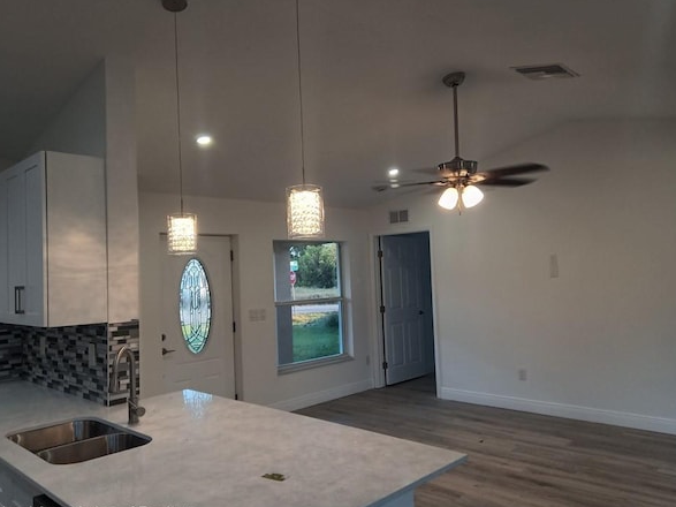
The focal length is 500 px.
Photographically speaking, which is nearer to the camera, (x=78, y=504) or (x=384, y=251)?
(x=78, y=504)

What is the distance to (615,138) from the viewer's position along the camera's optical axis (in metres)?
4.79

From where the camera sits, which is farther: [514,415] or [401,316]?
[401,316]

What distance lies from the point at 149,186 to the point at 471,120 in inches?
115

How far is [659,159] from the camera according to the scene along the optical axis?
4545 mm

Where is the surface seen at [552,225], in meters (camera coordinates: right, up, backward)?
(2.20, 0.29, -5.19)

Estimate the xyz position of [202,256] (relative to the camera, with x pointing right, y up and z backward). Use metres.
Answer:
(-1.39, -0.03, -5.10)

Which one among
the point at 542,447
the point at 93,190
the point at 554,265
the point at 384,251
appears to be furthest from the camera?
the point at 384,251

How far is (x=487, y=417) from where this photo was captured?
5.21m

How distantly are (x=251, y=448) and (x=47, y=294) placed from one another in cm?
143

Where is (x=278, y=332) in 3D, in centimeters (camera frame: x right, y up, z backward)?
(-69, -90, -572)

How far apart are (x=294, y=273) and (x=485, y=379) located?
251cm

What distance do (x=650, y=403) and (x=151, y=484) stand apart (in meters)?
4.61

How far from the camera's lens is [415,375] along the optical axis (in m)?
7.29

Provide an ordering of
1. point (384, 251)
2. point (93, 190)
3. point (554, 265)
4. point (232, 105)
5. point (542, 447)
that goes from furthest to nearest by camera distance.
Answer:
point (384, 251) > point (554, 265) > point (542, 447) > point (232, 105) > point (93, 190)

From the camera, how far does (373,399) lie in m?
6.13

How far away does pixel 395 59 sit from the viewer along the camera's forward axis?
3.08 m

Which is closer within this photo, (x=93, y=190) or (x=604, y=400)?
(x=93, y=190)

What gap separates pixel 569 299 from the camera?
16.6 ft

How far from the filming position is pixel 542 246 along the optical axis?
5253 millimetres

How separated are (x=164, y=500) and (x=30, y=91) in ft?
8.65

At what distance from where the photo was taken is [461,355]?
232 inches

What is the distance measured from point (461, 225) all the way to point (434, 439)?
8.14 ft
